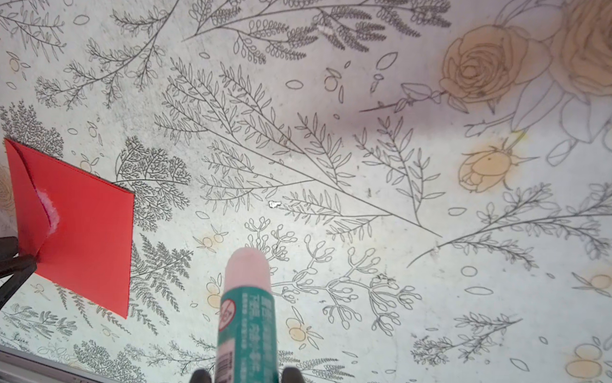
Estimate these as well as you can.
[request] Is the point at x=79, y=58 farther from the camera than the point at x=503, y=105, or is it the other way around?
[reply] point at x=79, y=58
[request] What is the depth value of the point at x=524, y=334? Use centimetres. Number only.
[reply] 16.8
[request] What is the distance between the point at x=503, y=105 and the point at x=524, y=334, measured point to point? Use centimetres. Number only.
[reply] 9.9
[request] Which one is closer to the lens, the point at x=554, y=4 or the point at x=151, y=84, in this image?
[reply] point at x=554, y=4
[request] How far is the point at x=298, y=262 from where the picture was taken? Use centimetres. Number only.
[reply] 17.8
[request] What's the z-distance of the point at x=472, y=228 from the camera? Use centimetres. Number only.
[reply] 15.5
